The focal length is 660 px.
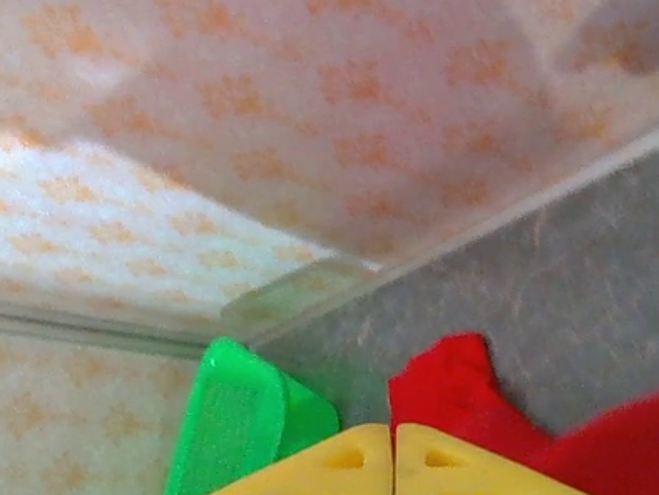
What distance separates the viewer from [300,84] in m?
0.484

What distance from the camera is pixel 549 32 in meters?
0.425

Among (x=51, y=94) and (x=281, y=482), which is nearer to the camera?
(x=281, y=482)

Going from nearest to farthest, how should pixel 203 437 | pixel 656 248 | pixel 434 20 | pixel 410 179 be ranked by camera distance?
pixel 434 20
pixel 656 248
pixel 410 179
pixel 203 437

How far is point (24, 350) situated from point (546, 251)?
27.76 inches

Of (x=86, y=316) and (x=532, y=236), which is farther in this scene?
(x=86, y=316)

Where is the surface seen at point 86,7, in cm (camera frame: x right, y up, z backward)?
(-15.3, 15.2, -42.0)

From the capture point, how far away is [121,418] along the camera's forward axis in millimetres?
961

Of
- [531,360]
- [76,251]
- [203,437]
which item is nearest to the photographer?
[531,360]

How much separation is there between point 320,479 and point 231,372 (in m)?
0.847

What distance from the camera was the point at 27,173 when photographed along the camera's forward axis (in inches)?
23.81

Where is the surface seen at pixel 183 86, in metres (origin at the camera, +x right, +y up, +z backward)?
(-0.107, 0.120, -0.490)

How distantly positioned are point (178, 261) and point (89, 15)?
1.298 ft

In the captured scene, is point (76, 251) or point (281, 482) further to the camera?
point (76, 251)

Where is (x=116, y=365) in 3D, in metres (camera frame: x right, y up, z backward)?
(-0.303, -0.167, -0.982)

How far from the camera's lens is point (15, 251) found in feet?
2.491

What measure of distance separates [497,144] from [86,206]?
0.401 m

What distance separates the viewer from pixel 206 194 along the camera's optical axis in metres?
0.640

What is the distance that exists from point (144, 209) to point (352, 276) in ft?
0.862

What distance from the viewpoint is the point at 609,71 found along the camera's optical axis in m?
0.458

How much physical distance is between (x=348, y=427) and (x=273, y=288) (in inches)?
8.10

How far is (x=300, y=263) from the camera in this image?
2.583 ft

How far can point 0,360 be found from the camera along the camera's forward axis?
0.902 metres
